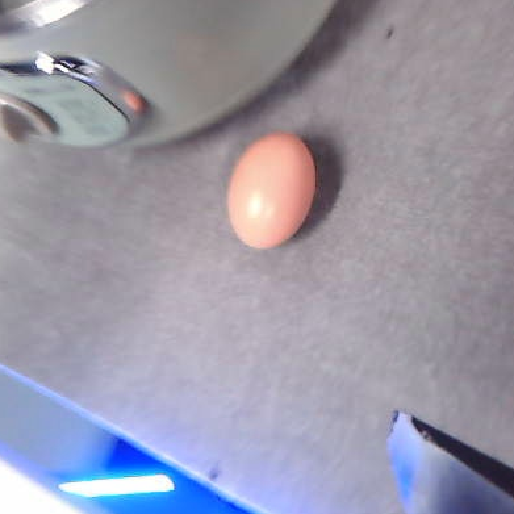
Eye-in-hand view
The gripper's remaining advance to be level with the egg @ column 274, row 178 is 0.174 metres.
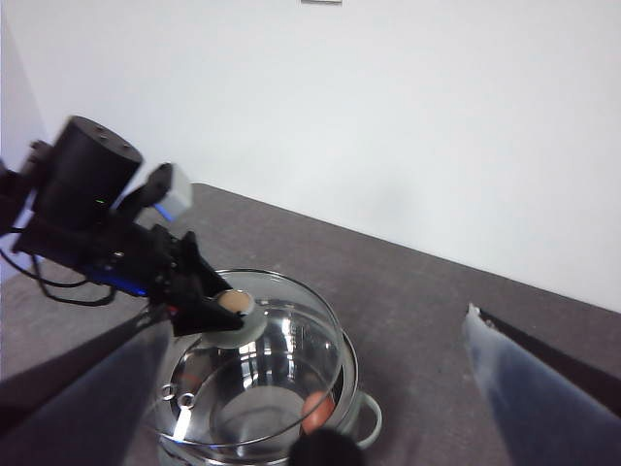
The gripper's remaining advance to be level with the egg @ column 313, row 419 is 0.285 metres.
